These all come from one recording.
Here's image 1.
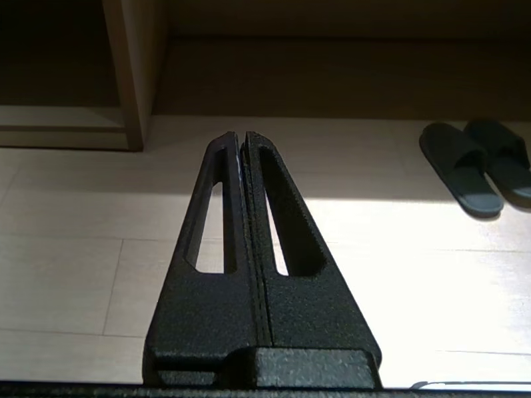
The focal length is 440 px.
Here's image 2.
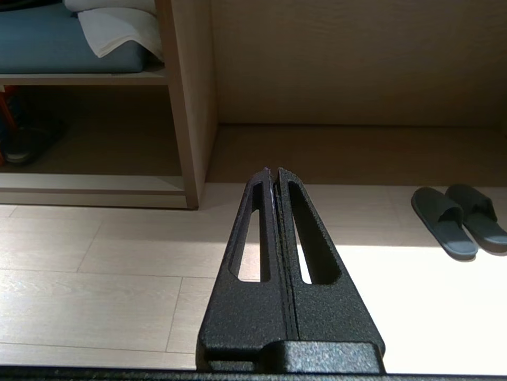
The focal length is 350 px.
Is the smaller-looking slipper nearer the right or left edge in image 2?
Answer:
right
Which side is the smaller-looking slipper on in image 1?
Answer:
right
